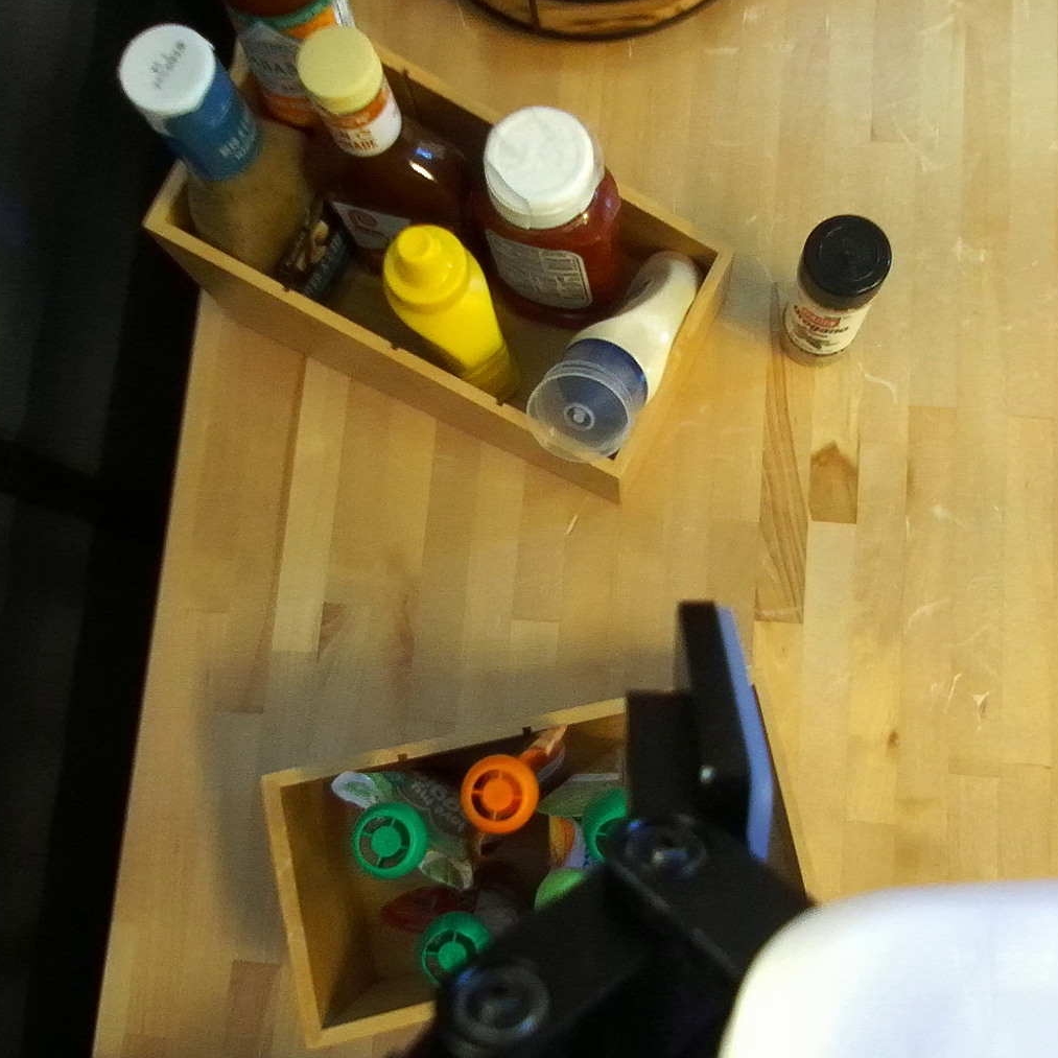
How far should the condiment box at 349,334 move left/right, up/down and forward/back, in the camera's frame, to reach where the orange cap at 501,789 is? 8.8 cm right, 21.3 cm down and 11.4 cm back
Would the robot find the black-capped spice jar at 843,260 too wide for its fingers, which open to 9 cm? No
If the condiment box at 349,334 were picked up and set down at the black-capped spice jar, which way would it have moved across the image: left or right? Right
The orange cap at 501,789 wider than 4.4 cm? No
Taking the yellow bottle as the fixed target, in which direction, right or left, must the black-capped spice jar travel within the frame? Left
Which way does the orange cap at 501,789 have to go in the picture to reach the yellow bottle? Up or down? Up
